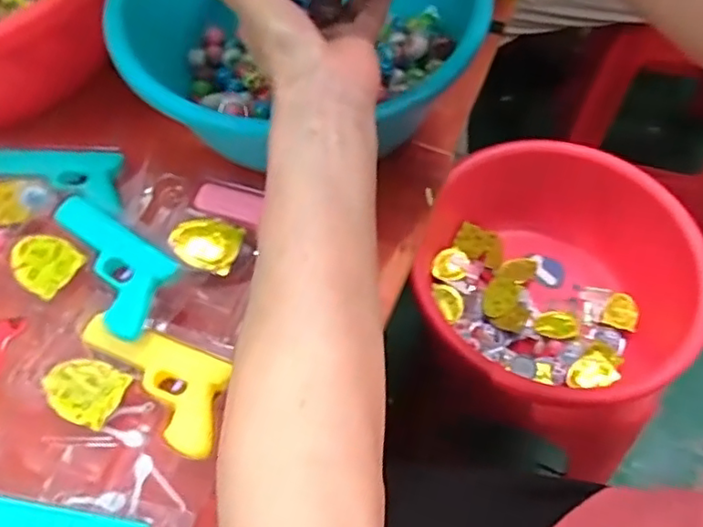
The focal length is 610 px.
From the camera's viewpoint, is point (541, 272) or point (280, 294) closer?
point (280, 294)

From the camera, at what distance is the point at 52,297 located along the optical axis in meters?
0.42

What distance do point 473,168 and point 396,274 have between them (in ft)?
1.14

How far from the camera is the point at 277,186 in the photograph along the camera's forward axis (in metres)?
0.28

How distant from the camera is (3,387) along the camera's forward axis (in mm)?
398

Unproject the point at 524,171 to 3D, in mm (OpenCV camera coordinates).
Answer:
(216, -114, 751)

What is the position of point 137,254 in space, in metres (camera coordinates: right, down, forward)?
(-0.147, -0.006, 0.423)

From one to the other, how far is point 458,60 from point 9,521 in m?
0.38

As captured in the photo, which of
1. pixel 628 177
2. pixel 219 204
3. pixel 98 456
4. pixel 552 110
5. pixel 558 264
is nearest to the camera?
pixel 98 456

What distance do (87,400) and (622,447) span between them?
611 mm

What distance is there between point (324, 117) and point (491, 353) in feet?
1.59

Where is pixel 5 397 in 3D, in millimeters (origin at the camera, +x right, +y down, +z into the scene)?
(-221, 86, 398)

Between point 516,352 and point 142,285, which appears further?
point 516,352

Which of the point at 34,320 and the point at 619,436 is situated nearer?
the point at 34,320

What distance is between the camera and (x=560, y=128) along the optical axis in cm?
151.1

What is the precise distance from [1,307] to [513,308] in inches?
21.03

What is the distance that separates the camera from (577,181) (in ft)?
2.44

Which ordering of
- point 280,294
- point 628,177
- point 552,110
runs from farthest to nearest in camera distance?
1. point 552,110
2. point 628,177
3. point 280,294

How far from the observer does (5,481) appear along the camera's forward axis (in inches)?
14.73

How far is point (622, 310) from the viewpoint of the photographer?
0.74 metres

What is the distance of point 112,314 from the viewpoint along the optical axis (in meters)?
0.41

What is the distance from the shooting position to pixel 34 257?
431 mm

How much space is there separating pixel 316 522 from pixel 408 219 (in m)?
0.29
